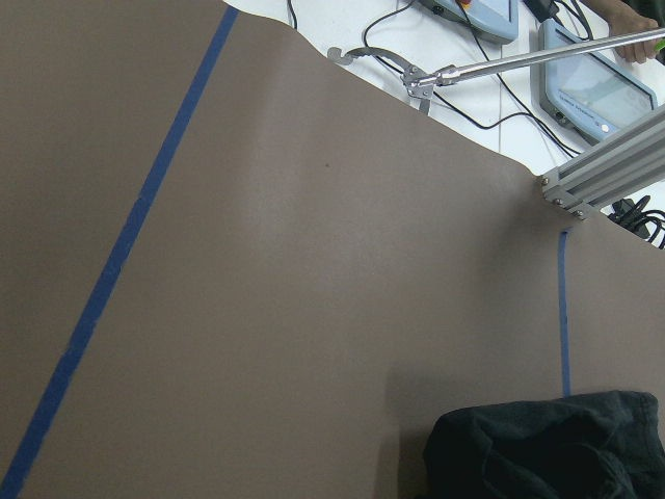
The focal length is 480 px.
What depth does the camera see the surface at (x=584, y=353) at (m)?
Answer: Roughly 0.473 m.
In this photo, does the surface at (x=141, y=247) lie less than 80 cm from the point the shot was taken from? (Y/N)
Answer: Y
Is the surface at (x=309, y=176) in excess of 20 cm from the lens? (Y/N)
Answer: Y
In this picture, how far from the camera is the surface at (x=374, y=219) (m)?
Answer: About 0.415 m from the camera.
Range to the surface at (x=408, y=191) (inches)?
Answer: The camera is 17.5 in from the surface at (x=408, y=191).
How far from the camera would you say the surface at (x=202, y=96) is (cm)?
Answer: The depth is 37.9 cm.
